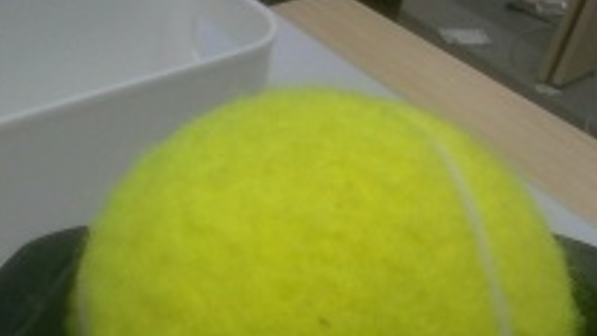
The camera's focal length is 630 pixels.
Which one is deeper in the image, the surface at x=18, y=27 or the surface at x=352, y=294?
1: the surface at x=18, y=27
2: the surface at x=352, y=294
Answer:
1
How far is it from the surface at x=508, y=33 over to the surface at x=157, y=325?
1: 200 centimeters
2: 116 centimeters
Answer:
1
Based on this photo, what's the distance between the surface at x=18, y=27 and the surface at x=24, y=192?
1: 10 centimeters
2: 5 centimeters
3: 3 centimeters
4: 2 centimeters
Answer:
1
